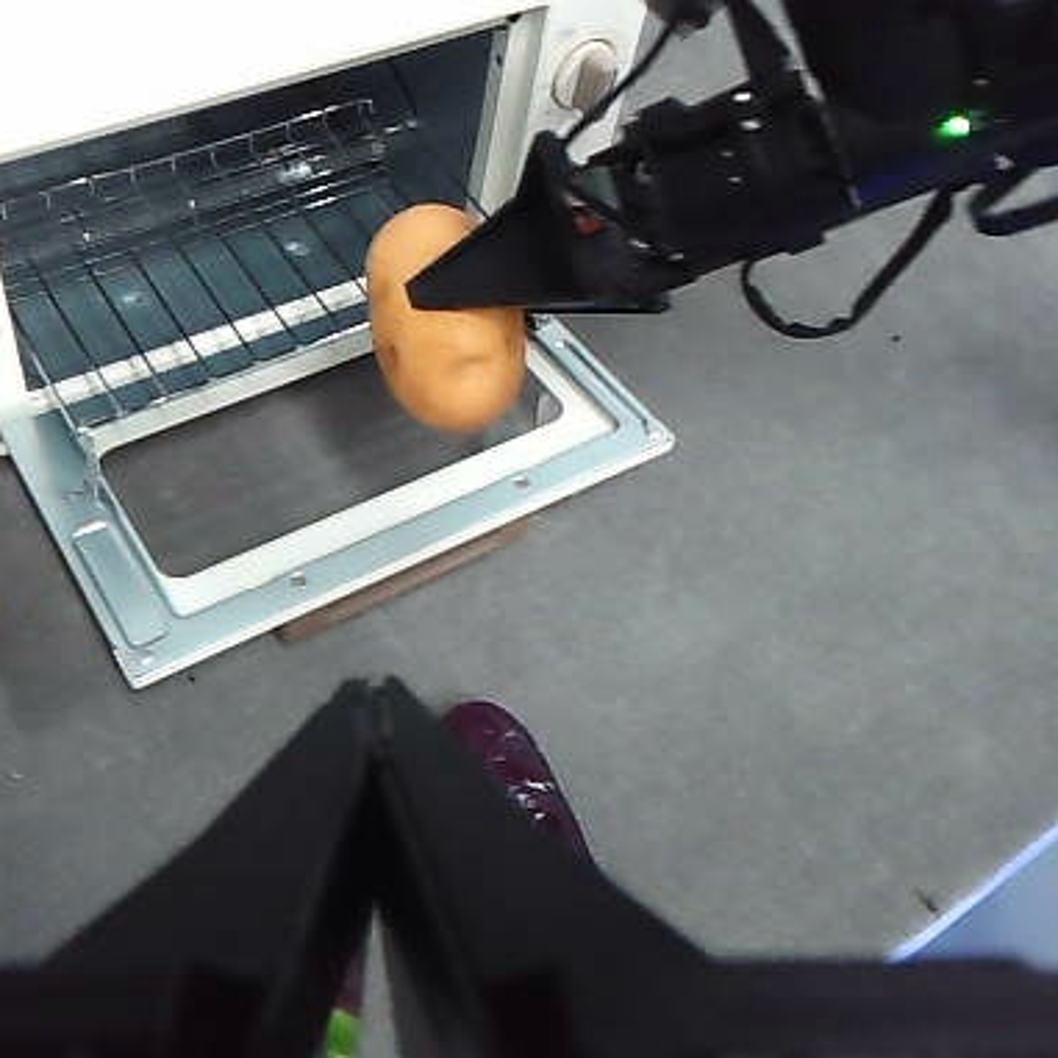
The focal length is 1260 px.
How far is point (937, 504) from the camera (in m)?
0.667
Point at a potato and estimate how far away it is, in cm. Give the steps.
Pixel: (451, 365)
Edges: (390, 220), (491, 421)
Size in pixels = sqrt((491 - 390)^2 + (421 - 220)^2) = 225 px
Actual size ≈ 9.7 cm
Depth = focal length * actual size / size in pixels = 1260 * 9.7 / 225 = 54.3 cm
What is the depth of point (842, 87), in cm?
41.1
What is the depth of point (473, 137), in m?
0.658
